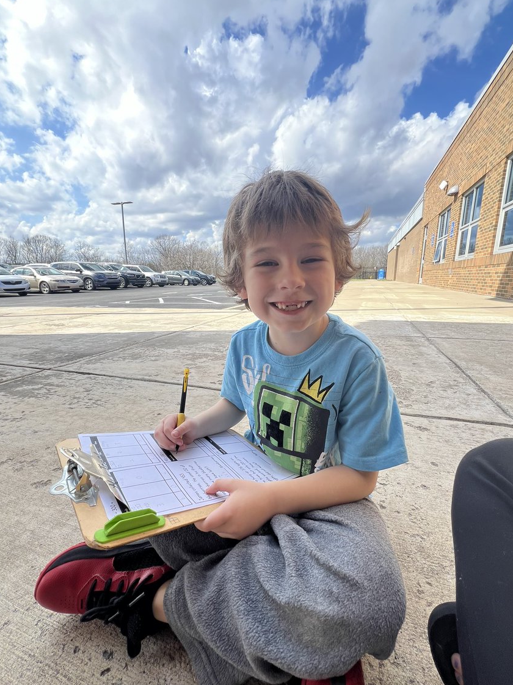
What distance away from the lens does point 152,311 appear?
21.9 feet

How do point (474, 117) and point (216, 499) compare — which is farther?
point (474, 117)

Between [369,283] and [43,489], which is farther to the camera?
[369,283]

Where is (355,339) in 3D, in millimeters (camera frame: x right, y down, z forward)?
(247, -8, 884)

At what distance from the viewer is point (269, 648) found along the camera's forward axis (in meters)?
0.57

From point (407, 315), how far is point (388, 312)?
433 mm

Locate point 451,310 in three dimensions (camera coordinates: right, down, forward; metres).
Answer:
(3.05, -0.51, 5.50)

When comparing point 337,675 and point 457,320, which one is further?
point 457,320

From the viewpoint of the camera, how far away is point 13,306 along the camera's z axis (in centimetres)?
807

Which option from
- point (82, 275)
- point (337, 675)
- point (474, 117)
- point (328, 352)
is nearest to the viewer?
point (337, 675)

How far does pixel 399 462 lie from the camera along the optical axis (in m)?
0.78

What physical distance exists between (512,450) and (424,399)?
140 centimetres

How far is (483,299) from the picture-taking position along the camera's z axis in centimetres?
699

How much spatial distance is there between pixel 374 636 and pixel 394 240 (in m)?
36.0

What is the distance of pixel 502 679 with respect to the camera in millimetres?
443

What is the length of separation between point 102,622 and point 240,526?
0.41 metres

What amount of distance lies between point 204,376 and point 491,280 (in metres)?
7.24

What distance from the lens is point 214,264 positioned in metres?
48.1

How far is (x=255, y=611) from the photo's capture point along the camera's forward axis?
60 centimetres

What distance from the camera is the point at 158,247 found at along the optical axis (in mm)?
49286

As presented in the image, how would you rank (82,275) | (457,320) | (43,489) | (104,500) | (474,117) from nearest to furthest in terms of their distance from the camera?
1. (104,500)
2. (43,489)
3. (457,320)
4. (474,117)
5. (82,275)

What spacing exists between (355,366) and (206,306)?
701 cm

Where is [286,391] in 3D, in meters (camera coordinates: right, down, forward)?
(0.08, 0.13, 0.95)
